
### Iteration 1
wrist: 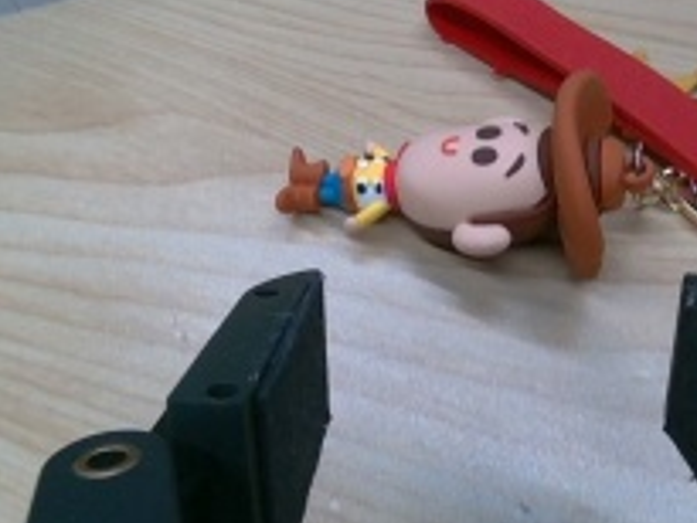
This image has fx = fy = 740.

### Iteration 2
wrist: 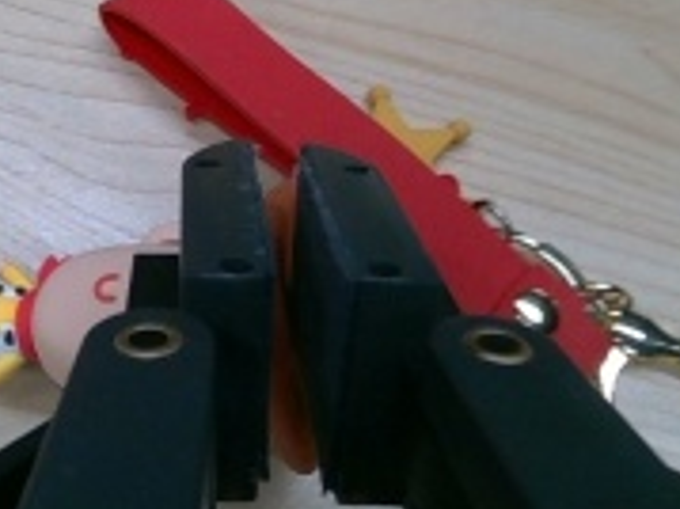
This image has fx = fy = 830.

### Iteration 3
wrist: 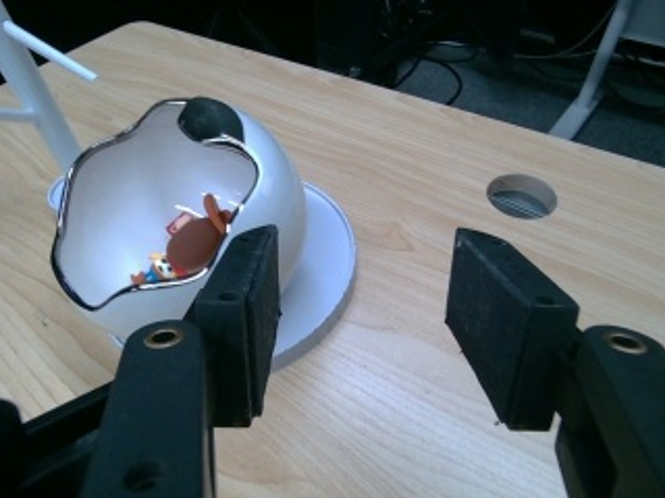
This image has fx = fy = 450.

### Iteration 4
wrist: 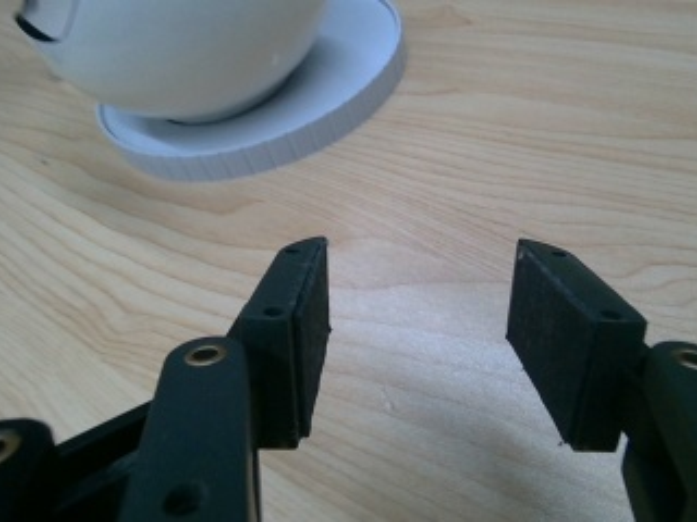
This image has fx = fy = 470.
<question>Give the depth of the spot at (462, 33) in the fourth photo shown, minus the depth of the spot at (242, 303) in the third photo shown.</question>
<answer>7.0 inches</answer>
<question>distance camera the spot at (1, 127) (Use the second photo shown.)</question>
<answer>5.8 inches</answer>
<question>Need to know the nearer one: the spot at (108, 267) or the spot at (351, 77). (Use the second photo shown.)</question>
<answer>the spot at (108, 267)</answer>
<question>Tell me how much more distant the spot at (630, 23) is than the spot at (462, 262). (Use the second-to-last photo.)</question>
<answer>45.9 inches</answer>
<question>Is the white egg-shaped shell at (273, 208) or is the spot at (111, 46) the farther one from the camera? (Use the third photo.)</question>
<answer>the spot at (111, 46)</answer>
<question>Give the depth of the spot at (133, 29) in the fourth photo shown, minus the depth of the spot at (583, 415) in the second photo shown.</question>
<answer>3.7 inches</answer>
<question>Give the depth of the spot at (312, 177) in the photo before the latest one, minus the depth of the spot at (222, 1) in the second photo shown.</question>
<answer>8.3 inches</answer>
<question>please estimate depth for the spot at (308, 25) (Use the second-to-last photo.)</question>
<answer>56.7 inches</answer>
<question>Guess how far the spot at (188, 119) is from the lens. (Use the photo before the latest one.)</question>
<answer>8.3 inches</answer>
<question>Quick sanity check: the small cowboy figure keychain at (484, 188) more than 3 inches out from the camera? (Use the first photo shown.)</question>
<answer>yep</answer>
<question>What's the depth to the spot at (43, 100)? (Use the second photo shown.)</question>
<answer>5.9 inches</answer>
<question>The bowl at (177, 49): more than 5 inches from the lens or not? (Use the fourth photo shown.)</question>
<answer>yep</answer>
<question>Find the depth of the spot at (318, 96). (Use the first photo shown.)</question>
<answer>7.5 inches</answer>
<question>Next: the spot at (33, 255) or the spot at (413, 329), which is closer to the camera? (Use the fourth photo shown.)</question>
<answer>the spot at (413, 329)</answer>
